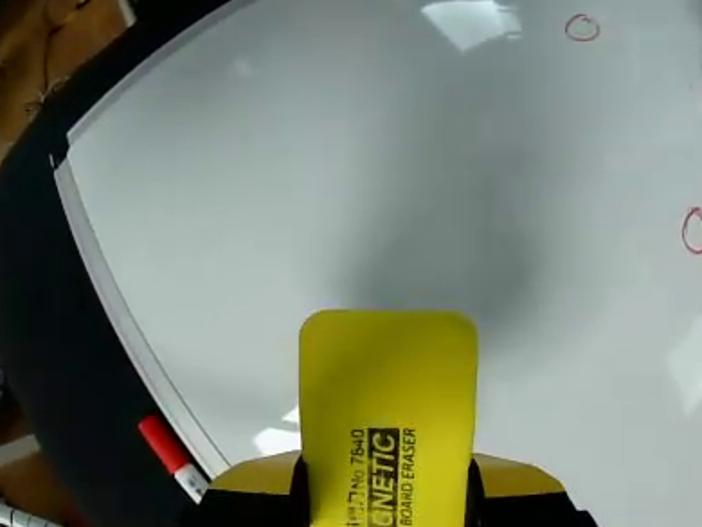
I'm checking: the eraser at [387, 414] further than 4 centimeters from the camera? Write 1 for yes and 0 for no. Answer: 1
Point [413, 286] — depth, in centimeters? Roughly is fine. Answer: The depth is 19 centimeters.
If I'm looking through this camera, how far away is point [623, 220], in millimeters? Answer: 188 millimeters, roughly.
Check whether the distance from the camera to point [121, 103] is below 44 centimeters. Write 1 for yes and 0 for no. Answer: 1
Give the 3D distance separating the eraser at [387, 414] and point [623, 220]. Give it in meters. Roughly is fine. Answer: Looks like 0.20 meters.
